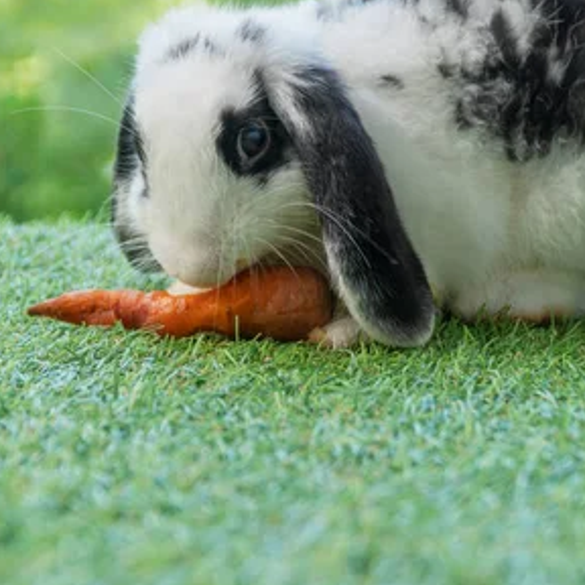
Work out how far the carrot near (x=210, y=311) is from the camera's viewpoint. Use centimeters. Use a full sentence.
The distance from the camera to the carrot near (x=210, y=311) is 71.6 cm.

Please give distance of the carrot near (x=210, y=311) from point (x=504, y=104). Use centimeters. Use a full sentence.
The 3D distance between the carrot near (x=210, y=311) and point (x=504, y=104) comes to 14.6 cm.

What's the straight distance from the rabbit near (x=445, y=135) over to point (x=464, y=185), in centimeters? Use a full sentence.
Point (x=464, y=185) lies at a distance from the rabbit near (x=445, y=135) of about 2.1 cm.

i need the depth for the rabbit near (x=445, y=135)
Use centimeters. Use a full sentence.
By my estimate, the rabbit near (x=445, y=135) is 73.6 cm from the camera.

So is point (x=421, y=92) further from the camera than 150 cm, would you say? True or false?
False

